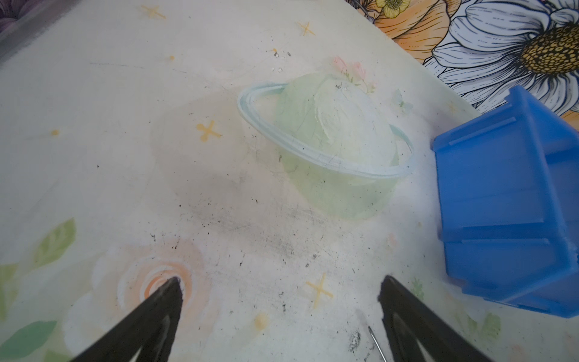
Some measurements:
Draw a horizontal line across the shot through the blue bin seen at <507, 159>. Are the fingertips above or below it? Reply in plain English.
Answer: The fingertips appear below the blue bin seen at <507, 159> in the shot.
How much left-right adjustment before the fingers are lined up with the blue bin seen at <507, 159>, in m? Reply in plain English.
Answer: Roughly 0.271 m to the right for the blue bin seen at <507, 159>.
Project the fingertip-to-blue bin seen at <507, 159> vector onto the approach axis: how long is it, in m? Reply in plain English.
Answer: About 0.159 m.
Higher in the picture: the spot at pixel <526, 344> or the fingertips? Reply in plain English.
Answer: In the picture, the fingertips appear higher than the spot at pixel <526, 344>.
